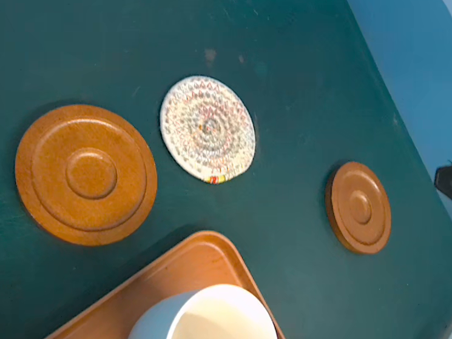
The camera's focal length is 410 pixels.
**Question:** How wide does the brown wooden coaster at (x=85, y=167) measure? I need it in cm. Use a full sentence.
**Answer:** The brown wooden coaster at (x=85, y=167) is roughly 10.5 cm across.

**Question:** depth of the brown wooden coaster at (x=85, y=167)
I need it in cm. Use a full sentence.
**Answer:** The camera is separated from the brown wooden coaster at (x=85, y=167) by 32.6 cm.

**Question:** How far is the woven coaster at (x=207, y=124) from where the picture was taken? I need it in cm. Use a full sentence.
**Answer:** The woven coaster at (x=207, y=124) has a depth from the camera of 40.3 cm.

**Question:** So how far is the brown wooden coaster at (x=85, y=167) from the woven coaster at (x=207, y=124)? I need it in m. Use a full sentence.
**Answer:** A string stretched from the brown wooden coaster at (x=85, y=167) to the woven coaster at (x=207, y=124) would measure 0.125 m.

